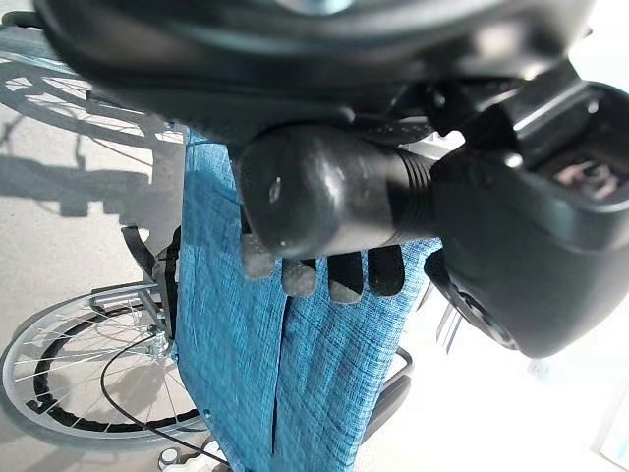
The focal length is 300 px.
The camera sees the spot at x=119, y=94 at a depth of 5.2cm.
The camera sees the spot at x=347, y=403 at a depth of 20.8cm.
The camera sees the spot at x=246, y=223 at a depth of 12.6cm.
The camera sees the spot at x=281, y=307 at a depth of 25.7cm.
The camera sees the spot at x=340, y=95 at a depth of 5.6cm.
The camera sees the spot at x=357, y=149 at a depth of 6.8cm.
